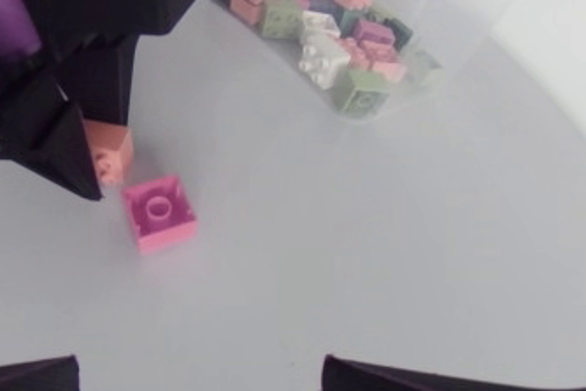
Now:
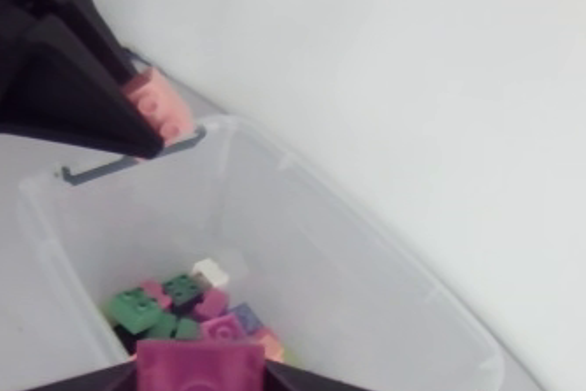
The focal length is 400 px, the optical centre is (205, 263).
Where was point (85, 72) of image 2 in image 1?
moved
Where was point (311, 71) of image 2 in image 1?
out of view
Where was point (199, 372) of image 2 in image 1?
moved
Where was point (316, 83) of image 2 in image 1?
out of view
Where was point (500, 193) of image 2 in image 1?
out of view
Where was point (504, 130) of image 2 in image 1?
out of view
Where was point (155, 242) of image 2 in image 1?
out of view
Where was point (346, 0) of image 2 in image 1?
out of view
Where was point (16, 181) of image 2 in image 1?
out of view
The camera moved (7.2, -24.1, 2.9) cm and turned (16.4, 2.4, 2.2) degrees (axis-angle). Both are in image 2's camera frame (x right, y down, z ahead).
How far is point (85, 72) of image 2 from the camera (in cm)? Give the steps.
In image 1: it moved, so can't triangulate
Depth: about 12.8 cm
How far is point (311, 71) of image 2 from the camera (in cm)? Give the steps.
In image 1: out of view, so can't triangulate
Depth: about 49.7 cm
